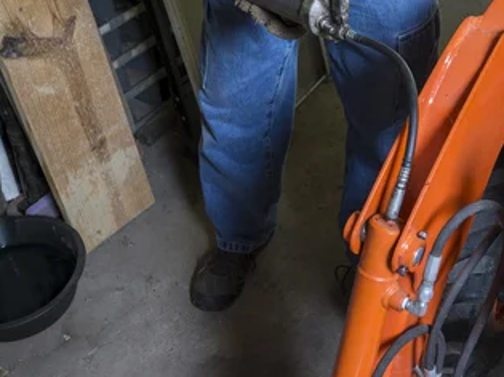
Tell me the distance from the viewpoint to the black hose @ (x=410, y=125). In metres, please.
Approx. 1.89 m

